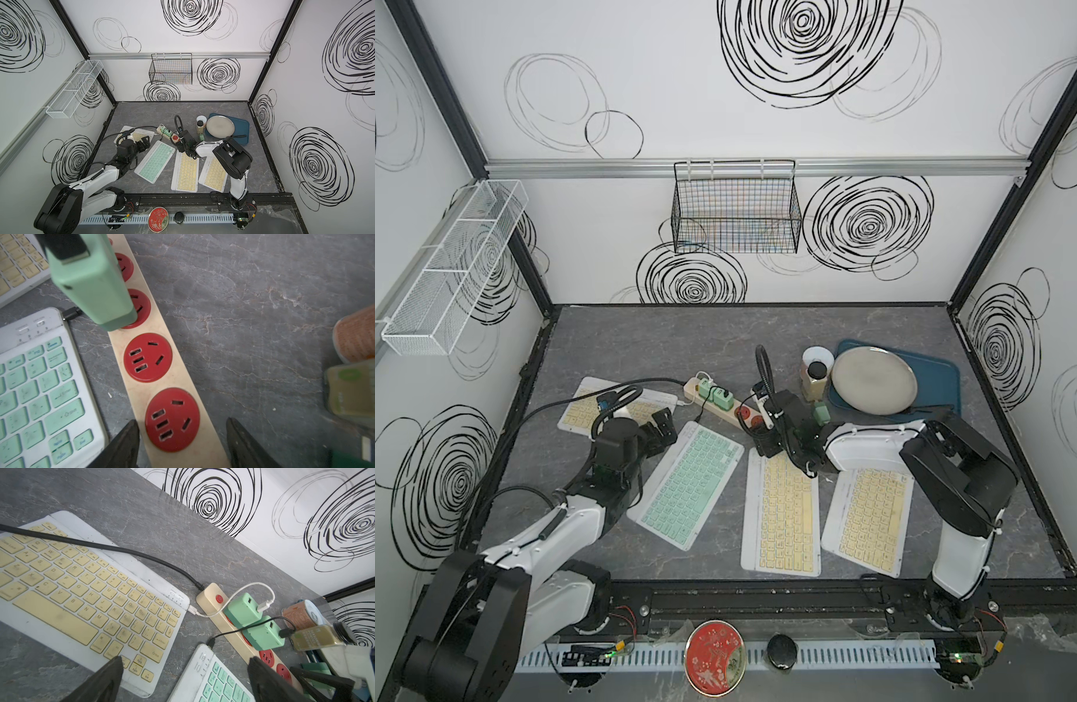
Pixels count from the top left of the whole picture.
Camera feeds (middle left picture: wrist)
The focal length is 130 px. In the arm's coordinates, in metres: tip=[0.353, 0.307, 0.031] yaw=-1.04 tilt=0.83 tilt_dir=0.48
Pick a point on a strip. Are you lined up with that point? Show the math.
Strip: at (133, 390)
Spot straight below the gripper: (184, 425)
Gap right in the image ≈ -0.036 m
Gap up in the image ≈ 0.021 m
Image right, in the arm's axes = (cos(yaw), sin(yaw)) = (cos(-1.04), sin(-1.04)) = (0.506, -0.862)
Image up, in the arm's axes = (-sin(yaw), cos(yaw)) = (0.862, 0.506)
Move = gap right × image right + gap up × image up = -0.036 × (0.506, -0.862) + 0.021 × (0.862, 0.506) = (0.000, 0.042) m
New position = tip + move = (0.353, 0.307) + (0.000, 0.042) = (0.353, 0.349) m
Length of the move = √(0.000² + 0.042²) = 0.042 m
Lined up (within 0.02 m)? 0.042 ≥ 0.02, so no
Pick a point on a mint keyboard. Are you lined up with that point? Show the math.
Mint keyboard: at (40, 385)
Spot straight below the gripper: (184, 425)
Gap right in the image ≈ -0.126 m
Gap up in the image ≈ 0.026 m
Image right, in the arm's axes = (cos(yaw), sin(yaw)) = (cos(-1.04), sin(-1.04)) = (0.506, -0.862)
Image up, in the arm's axes = (-sin(yaw), cos(yaw)) = (0.862, 0.506)
Move = gap right × image right + gap up × image up = -0.126 × (0.506, -0.862) + 0.026 × (0.862, 0.506) = (-0.041, 0.122) m
New position = tip + move = (0.353, 0.307) + (-0.041, 0.122) = (0.312, 0.429) m
Length of the move = √((-0.041)² + 0.122²) = 0.129 m
Lined up (within 0.02 m)? 0.129 ≥ 0.02, so no
